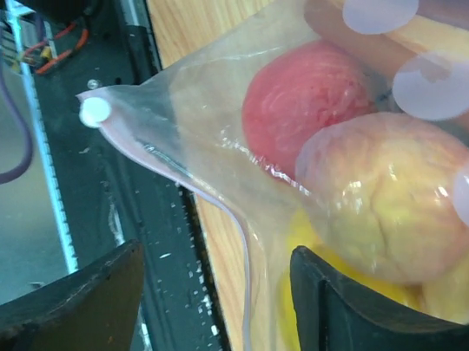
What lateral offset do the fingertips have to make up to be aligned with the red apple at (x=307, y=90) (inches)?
1.5 right
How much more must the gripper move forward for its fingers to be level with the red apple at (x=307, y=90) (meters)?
0.061
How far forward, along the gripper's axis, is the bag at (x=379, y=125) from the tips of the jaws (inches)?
1.1
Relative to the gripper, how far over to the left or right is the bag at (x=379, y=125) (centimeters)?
6.0 right
